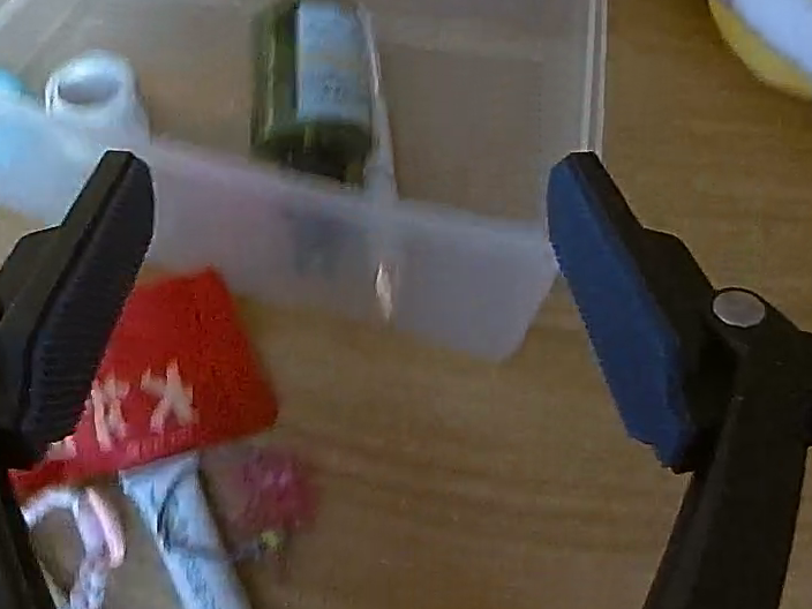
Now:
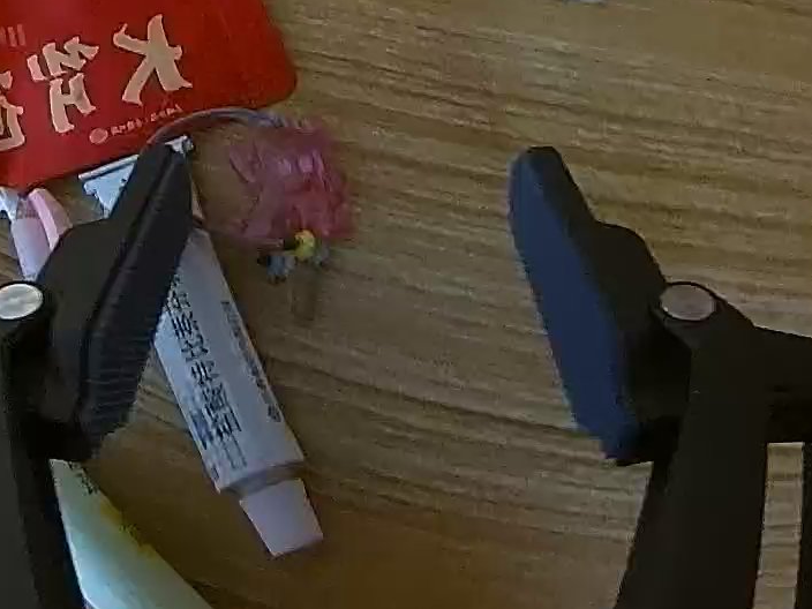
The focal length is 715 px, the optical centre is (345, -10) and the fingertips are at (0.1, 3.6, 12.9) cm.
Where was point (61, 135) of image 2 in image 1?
[104, 449]
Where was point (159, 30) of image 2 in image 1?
[175, 377]
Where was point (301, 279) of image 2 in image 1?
[280, 554]
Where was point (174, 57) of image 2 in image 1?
[187, 398]
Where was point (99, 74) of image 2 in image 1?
[131, 406]
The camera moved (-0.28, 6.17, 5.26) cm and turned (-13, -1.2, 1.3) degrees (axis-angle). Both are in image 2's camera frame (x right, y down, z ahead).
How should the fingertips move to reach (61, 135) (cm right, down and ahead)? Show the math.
Same point in image 1: (104, 449)
Lens distortion: too large to triangulate
Depth ≈ 14.0 cm
Right of the camera ≈ -6.0 cm
Down from the camera ≈ 3.1 cm
Offset = (right, down, depth) − fingertips = (-6.0, 3.1, 14.0) − (0.1, 3.6, 12.9) = (-6.1, -0.5, 1.1) cm
Between the fingers? no
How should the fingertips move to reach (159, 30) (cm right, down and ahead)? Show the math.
Same point in image 1: (175, 377)
Lens distortion: too large to triangulate
Depth ≈ 15.3 cm
Right of the camera = (x − centre x) × depth / focal length = (159 − 345) × 15.3 / 715 = -4.0 cm
Down from the camera = (y − centre y) × depth / focal length = (30 − (-10)) × 15.3 / 715 = 0.9 cm
Offset = (right, down, depth) − fingertips = (-4.0, 0.9, 15.3) − (0.1, 3.6, 12.9) = (-4.1, -2.7, 2.4) cm
Between the fingers? no
